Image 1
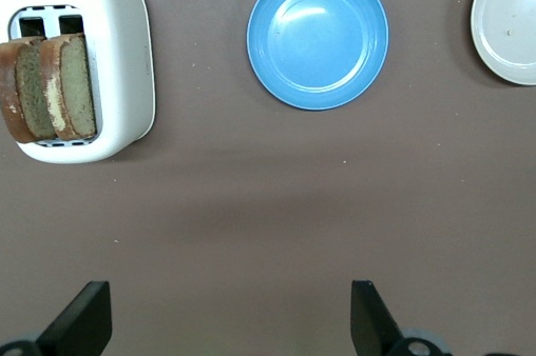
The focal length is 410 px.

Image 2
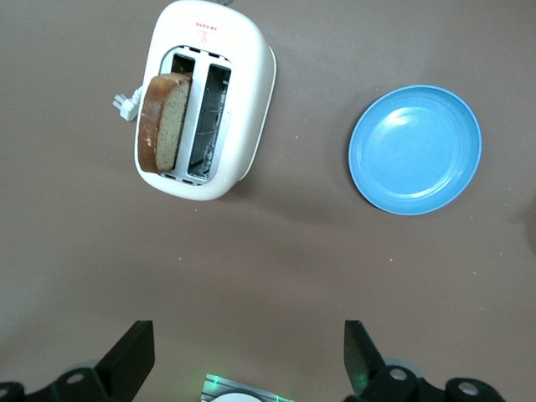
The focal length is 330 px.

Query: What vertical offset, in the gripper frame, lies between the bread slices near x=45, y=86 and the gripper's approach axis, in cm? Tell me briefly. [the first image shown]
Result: 8.8 cm up in the wrist view.
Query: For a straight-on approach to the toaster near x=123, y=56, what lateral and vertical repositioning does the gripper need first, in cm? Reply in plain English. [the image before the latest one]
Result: 14.0 cm left and 12.4 cm up to line up with the toaster near x=123, y=56.
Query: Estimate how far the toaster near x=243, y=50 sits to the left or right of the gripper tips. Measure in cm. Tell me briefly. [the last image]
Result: Probably 2.0 cm left.
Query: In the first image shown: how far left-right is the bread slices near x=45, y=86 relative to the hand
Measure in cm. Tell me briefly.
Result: Roughly 18.4 cm left.
